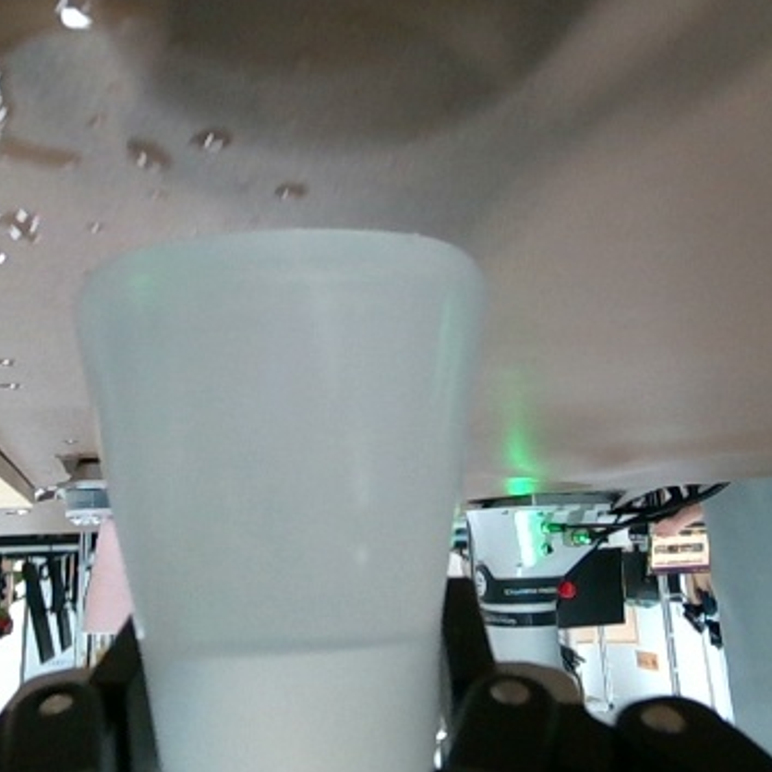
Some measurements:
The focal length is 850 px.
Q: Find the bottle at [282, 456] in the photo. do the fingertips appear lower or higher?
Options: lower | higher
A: lower
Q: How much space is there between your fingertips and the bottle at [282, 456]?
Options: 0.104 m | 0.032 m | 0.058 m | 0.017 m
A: 0.058 m
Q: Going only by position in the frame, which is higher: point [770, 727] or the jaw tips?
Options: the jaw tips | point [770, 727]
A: the jaw tips
